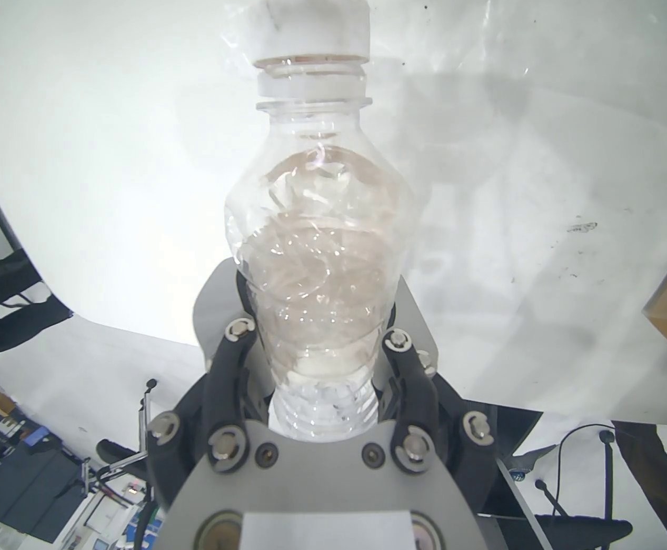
Prompt: How far back from the lens is the point at (76, 301)?
Response: The picture puts the point at (76, 301) at a depth of 0.241 metres.

Prompt: From this vantage point, how far off is the point at (135, 38)?
Response: Relative to the camera, the point at (135, 38) sits at a depth of 0.108 metres.

Prompt: Depth of the point at (102, 425) from the viewer?
Response: The picture puts the point at (102, 425) at a depth of 2.218 metres.

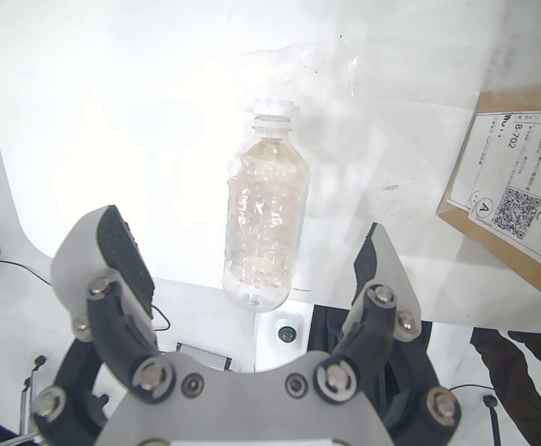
Prompt: How far back from the lens is the point at (478, 174)?
Response: The picture puts the point at (478, 174) at a depth of 0.202 metres.

Prompt: From this vantage point, how far off is the point at (74, 39)?
Response: Relative to the camera, the point at (74, 39) sits at a depth of 0.194 metres.

Prompt: Depth of the point at (479, 84) from the viewer?
Response: The picture puts the point at (479, 84) at a depth of 0.195 metres.

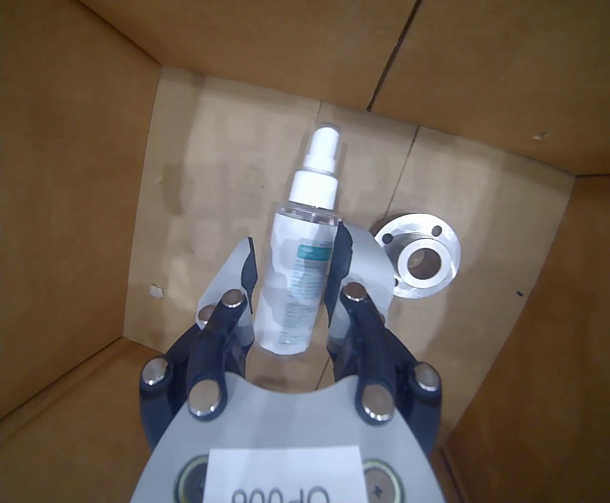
Prompt: How far back from the lens is the point at (163, 152)?
Response: The picture puts the point at (163, 152) at a depth of 0.162 metres.

Prompt: From this vantage point, how far off is the point at (142, 311)?
Response: Relative to the camera, the point at (142, 311) sits at a depth of 0.186 metres.

Prompt: Depth of the point at (534, 179) from the viewer?
Response: The picture puts the point at (534, 179) at a depth of 0.133 metres.

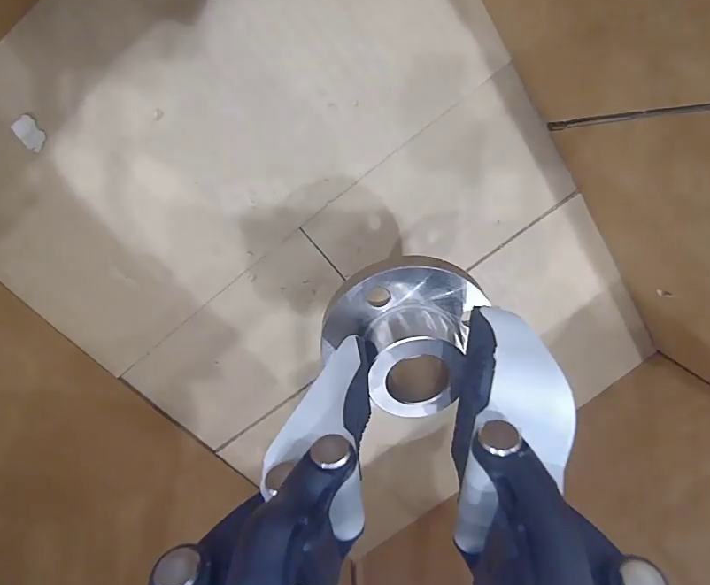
Prompt: How far back from the lens is the box floor near (133, 116)?
Response: The picture puts the box floor near (133, 116) at a depth of 0.177 metres.

Prompt: From this vantage point, how far off is the point at (163, 515)?
Response: Relative to the camera, the point at (163, 515) sits at a depth of 0.173 metres.

Prompt: Depth of the point at (661, 449) from the viewer?
Response: The picture puts the point at (661, 449) at a depth of 0.172 metres.

